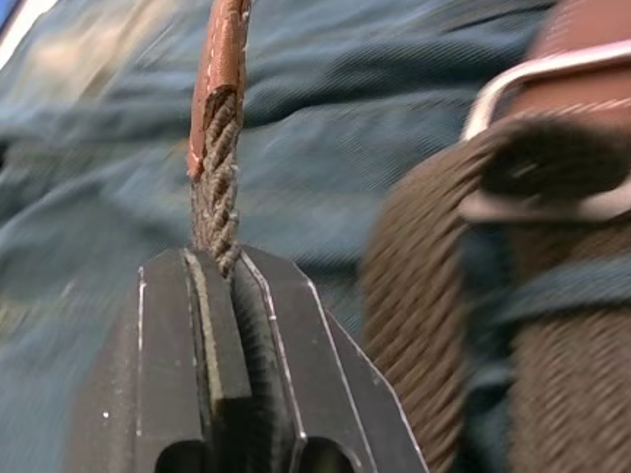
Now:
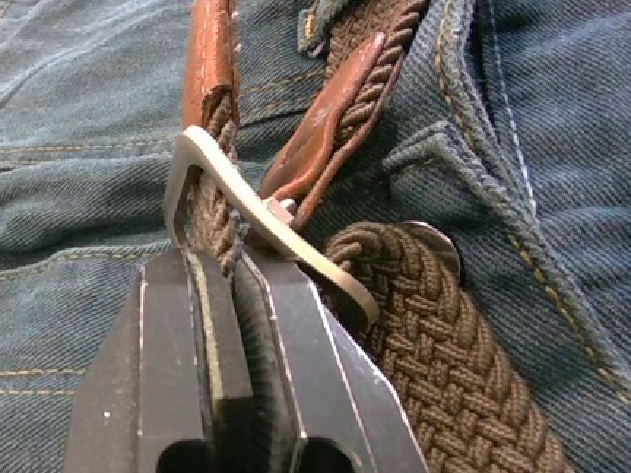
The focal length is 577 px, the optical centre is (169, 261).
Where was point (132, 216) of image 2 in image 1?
[351, 88]
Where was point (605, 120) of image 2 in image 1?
out of view
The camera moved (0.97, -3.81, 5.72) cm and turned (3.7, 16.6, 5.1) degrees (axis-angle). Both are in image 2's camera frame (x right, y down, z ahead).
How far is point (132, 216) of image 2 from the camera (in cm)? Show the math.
In image 1: (351, 88)
Lens distortion: small
Corrected for the turn = (351, 88) rotated by (-3.7, -16.6, -5.1) degrees = (163, 127)
Shift in y = 127 - 216 = -89 px
Pixels from centre = 127 - 261 = -134 px
Depth = (focal length · move down - pixels from centre · move ahead) / shift = (577 · (-3.81) - (-134) · 5.72) / (-89) = (-2198.37 - (-766.48)) / (-89) = -1431.89 / (-89) = 16.1 cm
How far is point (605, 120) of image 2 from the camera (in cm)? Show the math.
In image 1: out of view, so can't triangulate
Depth ≈ 11.2 cm
